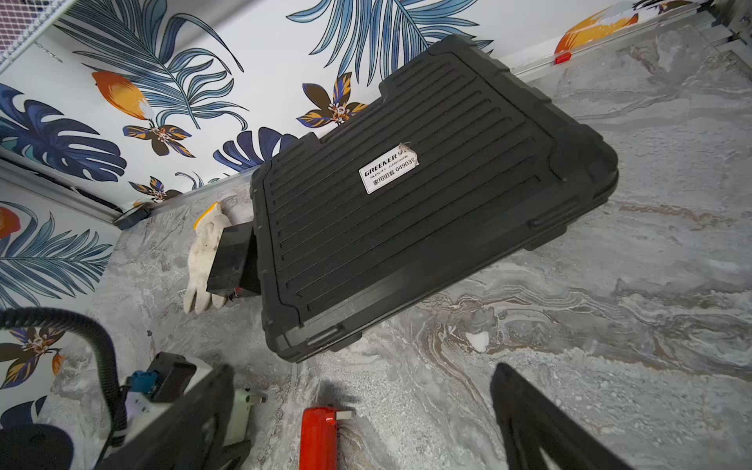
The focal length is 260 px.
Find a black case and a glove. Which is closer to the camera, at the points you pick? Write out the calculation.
Black case: pixel (513, 170), depth ≈ 24.0 cm
Glove: pixel (212, 221), depth ≈ 49.4 cm
Depths: 24.0 < 49.4
Answer: black case
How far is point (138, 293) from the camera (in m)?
0.540
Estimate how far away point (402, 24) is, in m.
0.359
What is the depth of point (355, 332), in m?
0.274
